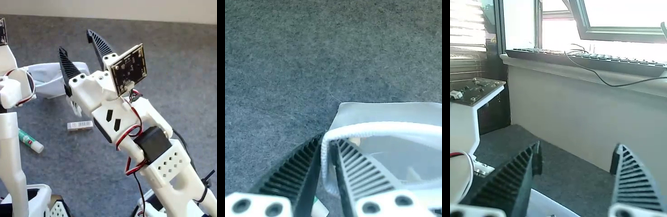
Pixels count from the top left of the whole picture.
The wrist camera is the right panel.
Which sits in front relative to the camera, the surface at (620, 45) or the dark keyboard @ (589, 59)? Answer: The dark keyboard @ (589, 59) sits closer.
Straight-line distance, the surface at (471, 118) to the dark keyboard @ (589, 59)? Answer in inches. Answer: My estimate is 13.4 in.
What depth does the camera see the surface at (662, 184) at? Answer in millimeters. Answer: 445 mm from the camera.
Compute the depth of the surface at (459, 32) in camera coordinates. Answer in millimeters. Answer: 631 mm or so.
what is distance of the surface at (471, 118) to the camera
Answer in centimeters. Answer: 15.2 cm, roughly.
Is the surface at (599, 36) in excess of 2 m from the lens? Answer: No
